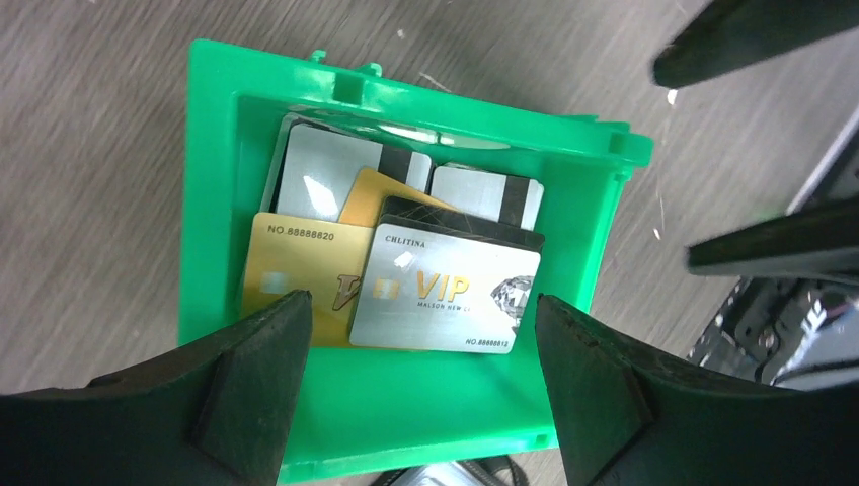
(1) To have a horizontal scan of the image reach the silver VIP card near column 446, row 284 before the gold card near column 305, row 252, should it begin at the right or left edge?
Solution: Right.
(2) Put a dot at the midpoint of the gold card near column 305, row 252 and the silver VIP card near column 446, row 284: is the silver VIP card near column 446, row 284 to the dot's left or right?
Solution: Right.
